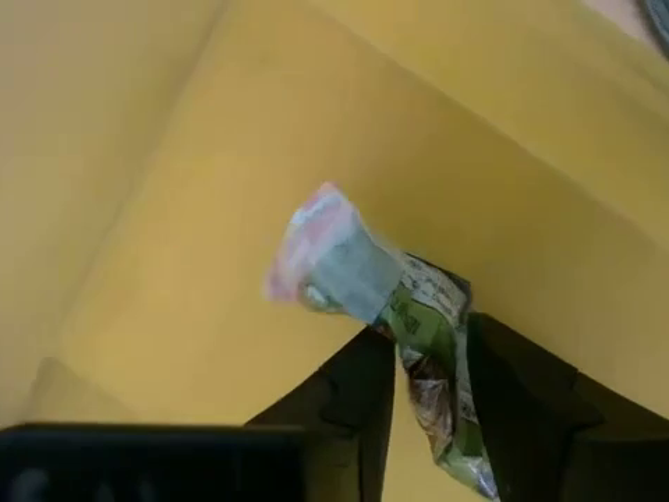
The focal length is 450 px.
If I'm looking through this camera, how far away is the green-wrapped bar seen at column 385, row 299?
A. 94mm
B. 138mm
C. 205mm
A
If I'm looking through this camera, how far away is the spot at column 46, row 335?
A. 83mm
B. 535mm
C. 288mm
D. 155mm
D
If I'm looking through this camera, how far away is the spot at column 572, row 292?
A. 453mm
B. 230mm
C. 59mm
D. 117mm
D
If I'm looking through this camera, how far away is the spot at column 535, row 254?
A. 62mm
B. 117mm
B
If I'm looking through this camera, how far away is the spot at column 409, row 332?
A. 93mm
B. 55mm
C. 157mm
A
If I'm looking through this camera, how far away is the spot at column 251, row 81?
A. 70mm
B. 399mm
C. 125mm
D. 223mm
C
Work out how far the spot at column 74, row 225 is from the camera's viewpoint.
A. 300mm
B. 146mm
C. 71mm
B
